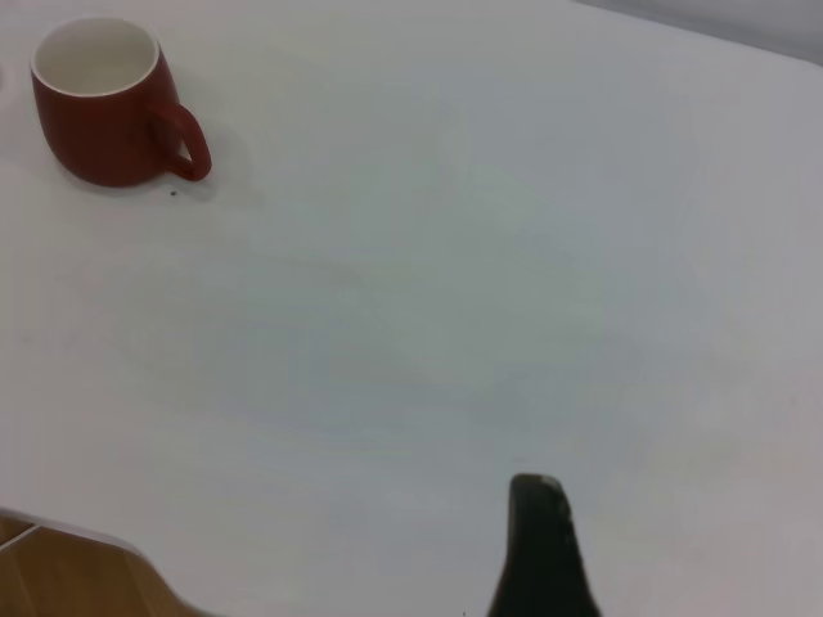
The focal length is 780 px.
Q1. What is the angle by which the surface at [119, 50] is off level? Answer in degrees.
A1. 59 degrees

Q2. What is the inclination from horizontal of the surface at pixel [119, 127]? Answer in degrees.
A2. 85 degrees

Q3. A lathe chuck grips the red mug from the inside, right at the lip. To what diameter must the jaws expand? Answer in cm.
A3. 8 centimetres

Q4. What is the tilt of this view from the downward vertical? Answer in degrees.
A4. 32 degrees

